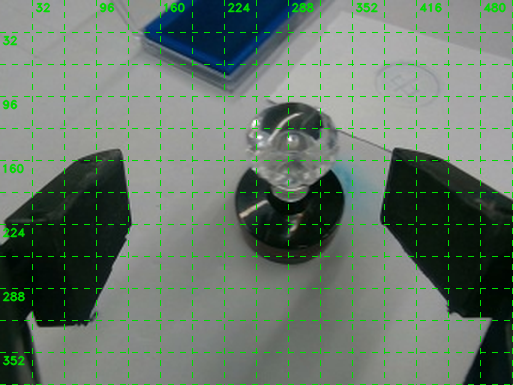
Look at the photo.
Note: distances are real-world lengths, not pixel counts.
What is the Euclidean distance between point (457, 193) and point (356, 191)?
They're about 11.3 cm apart.
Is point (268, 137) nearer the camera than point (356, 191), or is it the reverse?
Looks like point (268, 137).
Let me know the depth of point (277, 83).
Close to 23.7 cm.
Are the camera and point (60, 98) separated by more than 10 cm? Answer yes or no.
Yes
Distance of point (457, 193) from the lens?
Maybe 8.1 cm.
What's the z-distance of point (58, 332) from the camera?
16.4 cm from the camera.
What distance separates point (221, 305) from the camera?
Around 16.7 cm.
